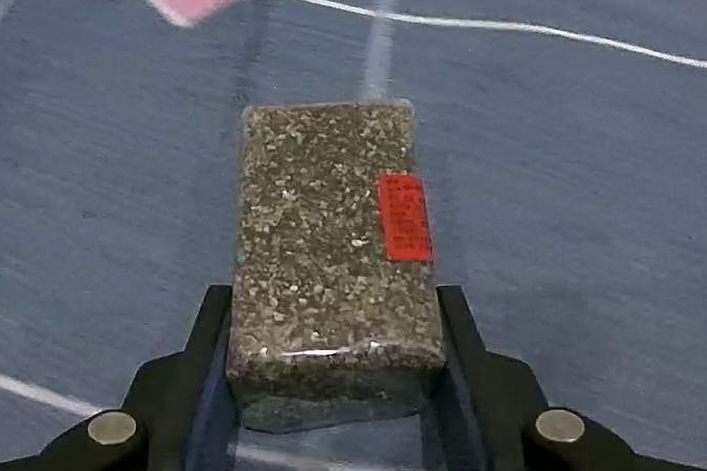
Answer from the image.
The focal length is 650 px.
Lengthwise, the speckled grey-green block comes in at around 62mm.
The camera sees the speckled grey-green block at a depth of 102mm.
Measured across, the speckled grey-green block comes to 33mm.
